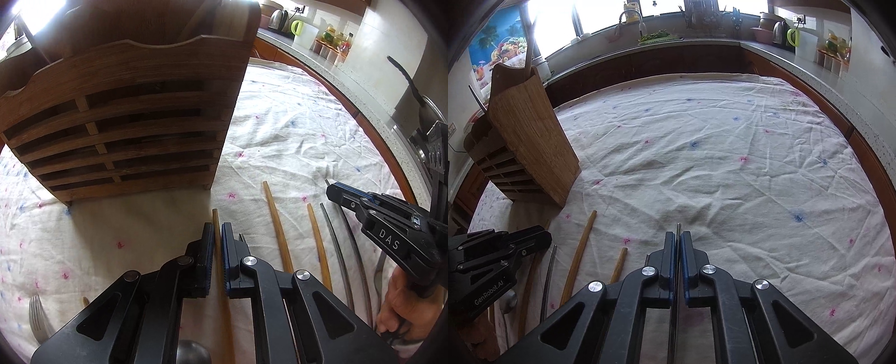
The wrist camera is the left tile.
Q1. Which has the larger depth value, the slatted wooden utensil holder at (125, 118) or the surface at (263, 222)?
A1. surface at (263, 222)

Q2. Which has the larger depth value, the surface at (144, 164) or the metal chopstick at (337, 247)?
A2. metal chopstick at (337, 247)

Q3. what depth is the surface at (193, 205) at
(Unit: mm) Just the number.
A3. 137

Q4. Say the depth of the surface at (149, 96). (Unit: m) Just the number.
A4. 0.064

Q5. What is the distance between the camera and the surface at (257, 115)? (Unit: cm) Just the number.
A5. 21.7

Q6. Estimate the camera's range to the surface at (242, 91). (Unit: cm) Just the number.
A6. 24.9

